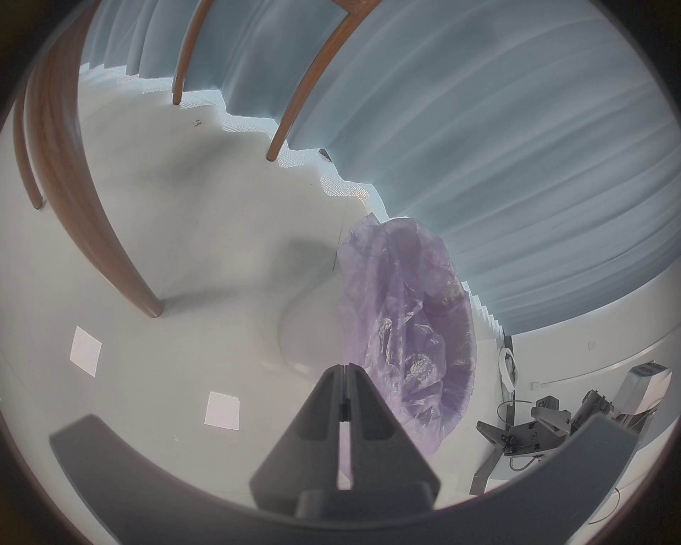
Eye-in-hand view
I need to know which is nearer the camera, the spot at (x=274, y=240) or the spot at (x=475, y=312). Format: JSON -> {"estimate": "spot at (x=274, y=240)"}
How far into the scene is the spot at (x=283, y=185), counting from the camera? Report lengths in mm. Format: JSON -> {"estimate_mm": 422}
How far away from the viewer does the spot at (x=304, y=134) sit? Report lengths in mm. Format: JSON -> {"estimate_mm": 411}
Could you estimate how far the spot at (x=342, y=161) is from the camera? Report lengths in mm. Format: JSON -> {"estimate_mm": 489}
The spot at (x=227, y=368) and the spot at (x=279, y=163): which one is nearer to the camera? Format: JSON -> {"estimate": "spot at (x=227, y=368)"}
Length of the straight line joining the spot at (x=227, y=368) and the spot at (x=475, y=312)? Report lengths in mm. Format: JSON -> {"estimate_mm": 1243}
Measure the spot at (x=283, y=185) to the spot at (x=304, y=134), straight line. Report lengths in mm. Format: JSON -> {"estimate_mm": 156}
